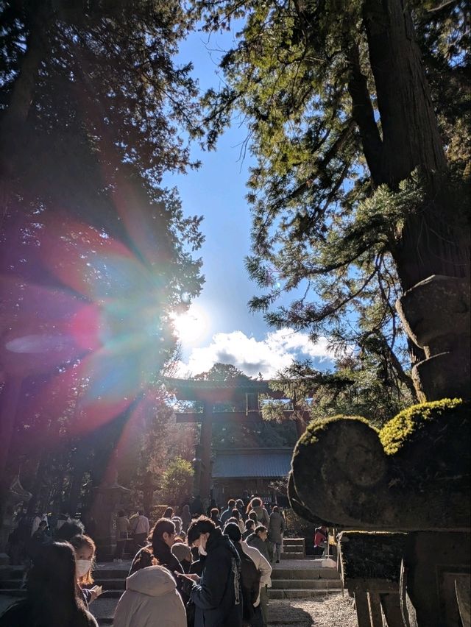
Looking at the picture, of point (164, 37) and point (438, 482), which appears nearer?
point (438, 482)

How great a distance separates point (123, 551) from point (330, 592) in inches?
261

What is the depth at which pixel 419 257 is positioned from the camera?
223 cm

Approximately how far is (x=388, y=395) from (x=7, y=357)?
29.3ft

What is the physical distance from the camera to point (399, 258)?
245cm

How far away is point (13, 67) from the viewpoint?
8.83m

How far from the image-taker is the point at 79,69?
922 centimetres

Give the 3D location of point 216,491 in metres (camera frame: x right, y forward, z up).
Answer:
(-1.09, 24.12, -10.30)

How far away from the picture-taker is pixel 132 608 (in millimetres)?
2434

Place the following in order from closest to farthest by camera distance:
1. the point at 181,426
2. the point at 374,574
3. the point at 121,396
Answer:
the point at 374,574
the point at 121,396
the point at 181,426

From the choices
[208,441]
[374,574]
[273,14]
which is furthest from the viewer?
[208,441]

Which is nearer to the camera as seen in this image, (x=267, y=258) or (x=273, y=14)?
(x=273, y=14)

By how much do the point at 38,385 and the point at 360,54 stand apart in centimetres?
1133

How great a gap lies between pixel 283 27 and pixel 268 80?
0.52 metres

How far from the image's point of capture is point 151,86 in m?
9.52

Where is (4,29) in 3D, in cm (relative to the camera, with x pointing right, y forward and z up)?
(-473, 854, 582)

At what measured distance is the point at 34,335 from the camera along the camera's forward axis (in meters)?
10.1

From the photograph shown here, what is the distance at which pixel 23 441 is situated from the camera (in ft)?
42.3

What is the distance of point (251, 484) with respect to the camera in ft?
83.2

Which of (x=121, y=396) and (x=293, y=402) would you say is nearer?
(x=293, y=402)

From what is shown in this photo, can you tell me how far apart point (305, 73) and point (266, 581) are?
18.0ft

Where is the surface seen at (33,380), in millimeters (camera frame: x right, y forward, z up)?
(-5702, 11750, -1880)

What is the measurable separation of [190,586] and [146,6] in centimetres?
961
